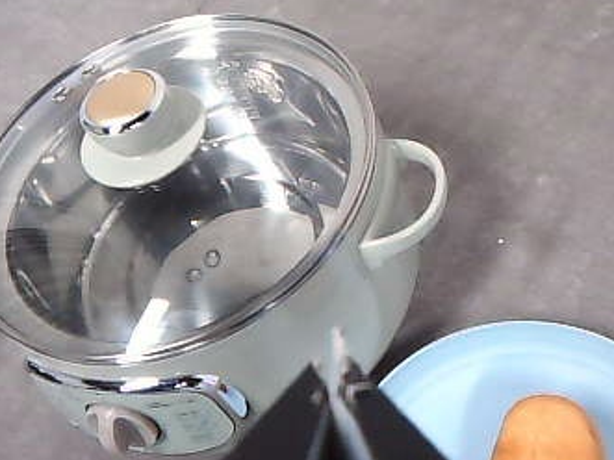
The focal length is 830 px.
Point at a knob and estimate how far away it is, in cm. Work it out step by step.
Position in the image: (123, 427)
Edges: (95, 429), (160, 429)
Size in the image = 160 - 95 = 65 px
True size ~ 3.2 cm
Distance = focal length * true size / size in the image = 830 * 3.2 / 65 = 40.9 cm
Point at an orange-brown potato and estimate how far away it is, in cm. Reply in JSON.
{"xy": [548, 455], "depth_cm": 39.8}
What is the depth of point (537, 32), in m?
0.641
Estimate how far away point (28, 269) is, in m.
0.487
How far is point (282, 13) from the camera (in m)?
0.734
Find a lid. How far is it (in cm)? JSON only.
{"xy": [115, 204], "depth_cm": 55.1}
